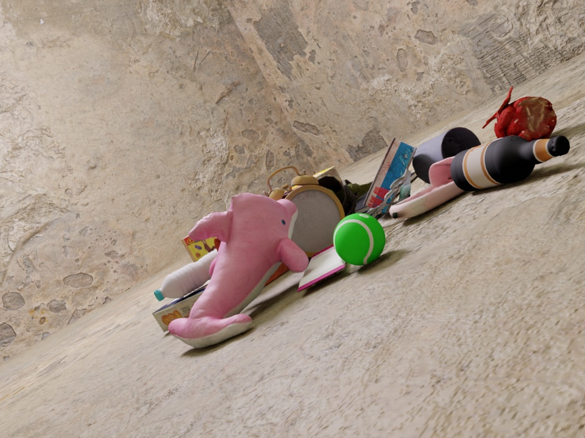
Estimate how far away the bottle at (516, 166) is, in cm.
71.8
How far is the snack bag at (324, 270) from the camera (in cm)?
79.8
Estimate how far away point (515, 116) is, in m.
0.845
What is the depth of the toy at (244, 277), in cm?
76.9
